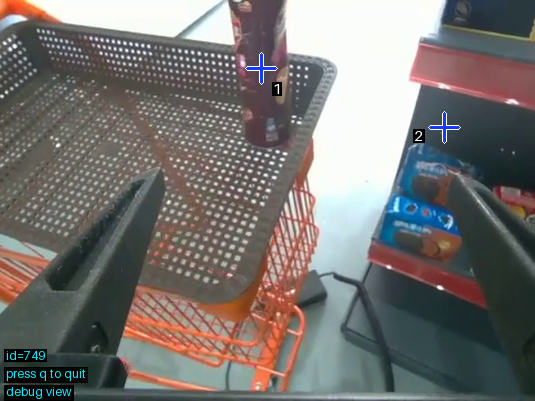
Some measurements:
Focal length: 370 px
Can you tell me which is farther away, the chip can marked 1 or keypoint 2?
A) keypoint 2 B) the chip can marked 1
A
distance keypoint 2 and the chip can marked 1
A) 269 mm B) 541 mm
B
